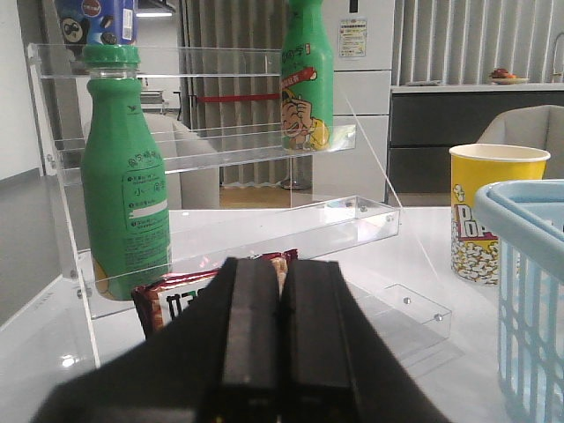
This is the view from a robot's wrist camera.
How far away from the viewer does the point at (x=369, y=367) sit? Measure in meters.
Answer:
around 0.074 m
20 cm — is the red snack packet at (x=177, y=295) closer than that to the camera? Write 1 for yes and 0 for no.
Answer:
0
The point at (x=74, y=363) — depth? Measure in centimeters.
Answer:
around 44.6 cm
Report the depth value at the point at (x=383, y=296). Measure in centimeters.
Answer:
around 57.0 cm
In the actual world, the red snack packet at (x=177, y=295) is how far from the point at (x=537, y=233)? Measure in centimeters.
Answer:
around 25.0 cm
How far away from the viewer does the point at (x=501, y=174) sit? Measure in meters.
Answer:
around 0.540 m
